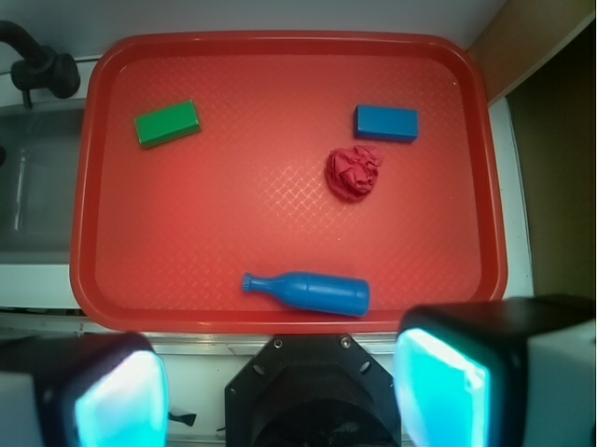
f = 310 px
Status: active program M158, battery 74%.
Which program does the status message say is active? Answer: The active program is M158.
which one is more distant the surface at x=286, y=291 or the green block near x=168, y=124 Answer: green block near x=168, y=124
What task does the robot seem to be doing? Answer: It seems to be getting ready to pick up or sort the objects on the tray.
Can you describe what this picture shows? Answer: A red tray seen from above holds a green block, a blue block, a crumpled red ball and a blue bottle, with a robot gripper at the bottom edge and a sink with a dark faucet on the left.
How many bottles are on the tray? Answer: Just one.
